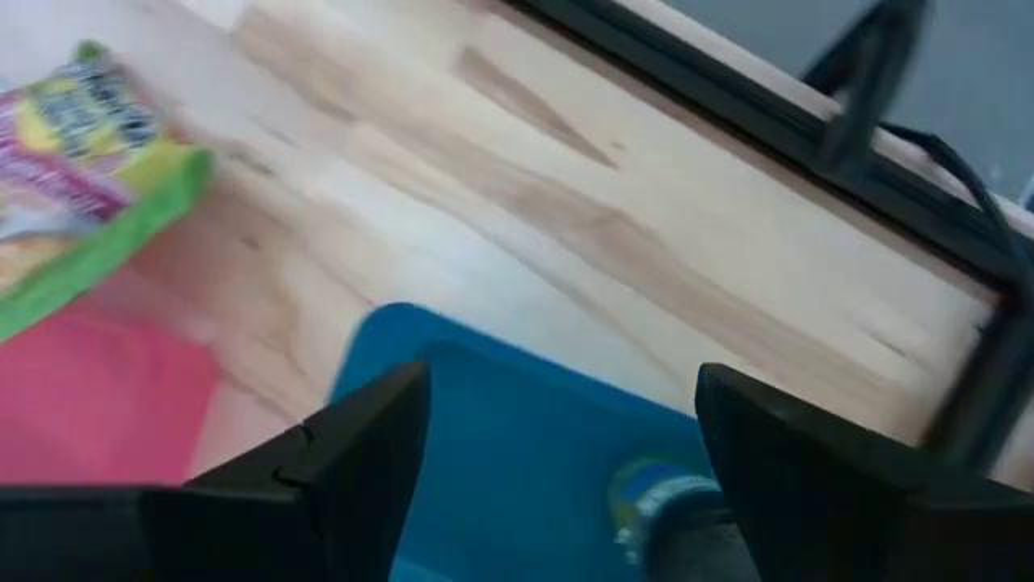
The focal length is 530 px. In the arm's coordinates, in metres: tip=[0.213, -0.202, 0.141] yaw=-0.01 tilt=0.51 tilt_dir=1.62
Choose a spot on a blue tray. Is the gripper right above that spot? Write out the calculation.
Blue tray: pixel (537, 430)
Where the gripper would land: (550, 379)
Offset right in the image: about -0.007 m
Offset up in the image: about -0.025 m
Image right, in the arm's axes = (cos(yaw), sin(yaw)) = (cos(-0.01), sin(-0.01)) = (1.000, -0.010)
Image up, in the arm's axes = (-sin(yaw), cos(yaw)) = (0.010, 1.000)
Move = offset right * image right + offset up * image up = -0.007 * (1.000, -0.010) + (-0.025) * (0.010, 1.000) = (-0.007, -0.025) m
Target = tip + move = (0.213, -0.202) + (-0.007, -0.025) = (0.206, -0.227) m
Length of the move = sqrt((-0.007)^2 + (-0.025)^2) = 0.026 m
Lined up (within 0.02 m)? 0.026 >= 0.02, so no
